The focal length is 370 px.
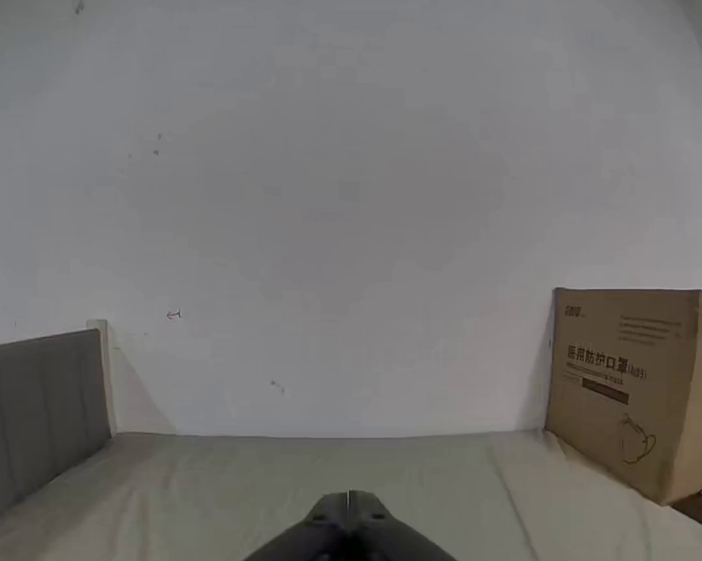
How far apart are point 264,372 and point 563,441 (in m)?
0.992

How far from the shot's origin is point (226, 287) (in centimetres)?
109.9

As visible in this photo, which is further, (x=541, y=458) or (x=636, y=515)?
(x=541, y=458)

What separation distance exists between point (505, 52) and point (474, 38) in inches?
4.94

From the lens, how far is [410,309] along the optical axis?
3.701 ft

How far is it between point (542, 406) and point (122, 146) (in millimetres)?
1736

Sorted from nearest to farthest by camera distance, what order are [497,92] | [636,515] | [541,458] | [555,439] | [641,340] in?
[636,515], [641,340], [541,458], [555,439], [497,92]

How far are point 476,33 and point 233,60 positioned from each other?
87.8 cm

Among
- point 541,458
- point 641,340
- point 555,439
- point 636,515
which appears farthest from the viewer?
point 555,439

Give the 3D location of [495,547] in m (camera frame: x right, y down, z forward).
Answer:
(0.262, 0.457, 0.498)

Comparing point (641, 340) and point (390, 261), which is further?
point (390, 261)

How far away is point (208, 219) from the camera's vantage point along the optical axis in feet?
3.627

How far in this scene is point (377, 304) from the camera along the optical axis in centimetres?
112.3

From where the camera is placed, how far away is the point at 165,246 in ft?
3.587

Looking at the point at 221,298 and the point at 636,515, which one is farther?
the point at 221,298

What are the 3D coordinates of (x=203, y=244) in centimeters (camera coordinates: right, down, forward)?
(-45.9, -12.4, 110.1)

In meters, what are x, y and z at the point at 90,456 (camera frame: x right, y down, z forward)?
(-0.774, 0.485, 0.819)

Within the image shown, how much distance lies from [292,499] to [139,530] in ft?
1.090

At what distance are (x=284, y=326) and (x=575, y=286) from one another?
100.8 cm

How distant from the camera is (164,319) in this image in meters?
1.082

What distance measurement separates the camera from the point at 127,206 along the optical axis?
1.091 metres

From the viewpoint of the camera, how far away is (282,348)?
1.100 meters

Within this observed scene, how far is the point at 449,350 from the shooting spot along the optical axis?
3.707 ft
